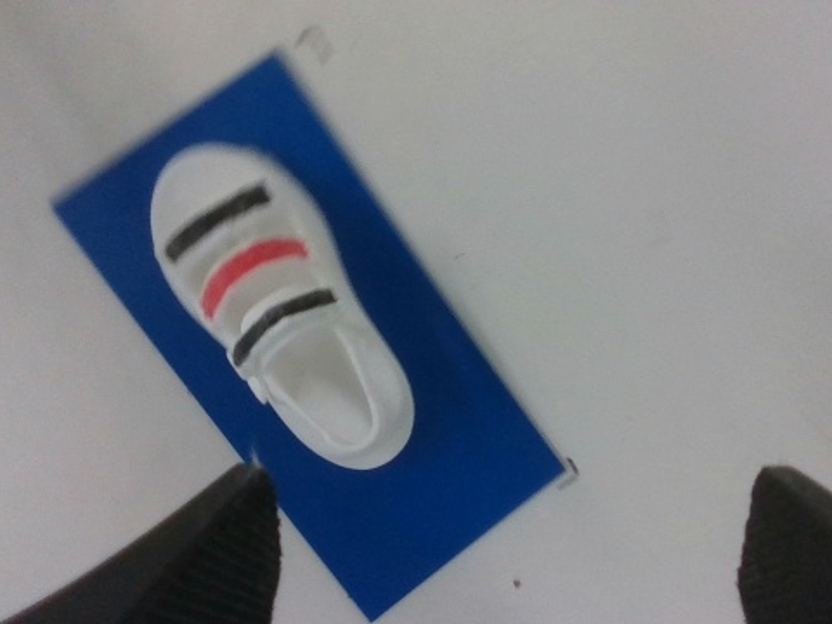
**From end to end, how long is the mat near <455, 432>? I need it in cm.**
At its longest, the mat near <455, 432> measures roughly 19.5 cm.

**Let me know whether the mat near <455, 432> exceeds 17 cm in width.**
no

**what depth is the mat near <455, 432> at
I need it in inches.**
The camera is separated from the mat near <455, 432> by 12.1 in.

